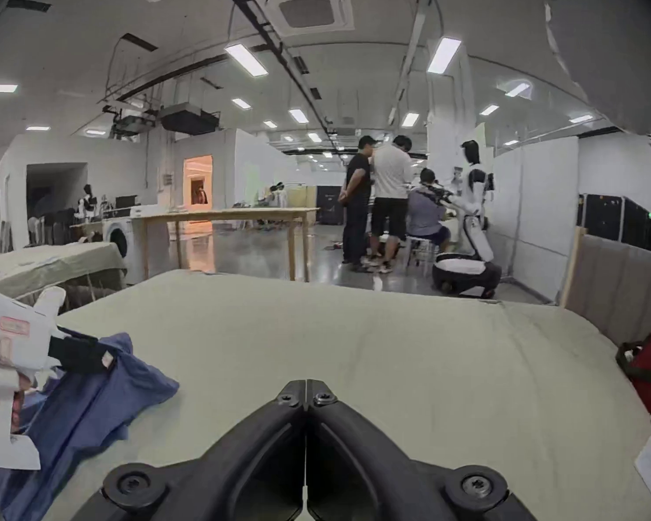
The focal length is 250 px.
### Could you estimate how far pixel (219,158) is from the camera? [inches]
257.0 inches

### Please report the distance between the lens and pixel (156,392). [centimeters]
32.9 centimeters

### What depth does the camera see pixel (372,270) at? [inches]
119.5 inches

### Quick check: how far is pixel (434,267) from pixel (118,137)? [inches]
336.2 inches

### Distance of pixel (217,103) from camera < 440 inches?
Yep

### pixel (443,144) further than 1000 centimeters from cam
Nope

